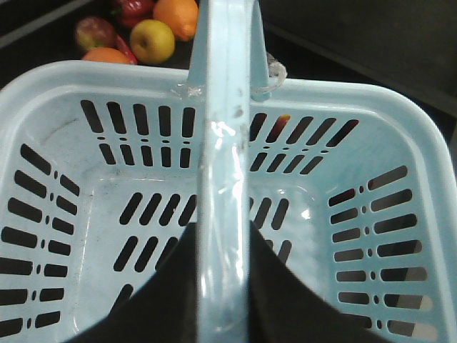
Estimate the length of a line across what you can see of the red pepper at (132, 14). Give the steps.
Actual size ≈ 7.7 cm
Endpoints: (113, 14), (151, 14)
Size in the image = 151 − 113 = 38 px
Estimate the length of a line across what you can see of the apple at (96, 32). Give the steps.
Actual size ≈ 7.0 cm
Endpoints: (75, 36), (114, 29)
Size in the image = √((114 − 75)² + (36 − 29)²) = 40 px
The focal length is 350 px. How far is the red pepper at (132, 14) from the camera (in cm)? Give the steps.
Depth = focal length × actual size / size in the image = 350 × 7.7 / 38 = 70.9 cm
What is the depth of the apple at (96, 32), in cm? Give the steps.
Depth = focal length × actual size / size in the image = 350 × 7.0 / 40 = 61.2 cm
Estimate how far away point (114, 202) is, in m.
0.32
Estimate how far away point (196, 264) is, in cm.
8.5
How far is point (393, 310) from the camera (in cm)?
23.6
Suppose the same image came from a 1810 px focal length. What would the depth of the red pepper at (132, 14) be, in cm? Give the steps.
Depth = focal length × actual size / size in the image = 1810 × 7.7 / 38 = 366.8 cm
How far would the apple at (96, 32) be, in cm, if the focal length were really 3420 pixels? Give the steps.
Depth = focal length × actual size / size in the image = 3420 × 7.0 / 40 = 598.5 cm
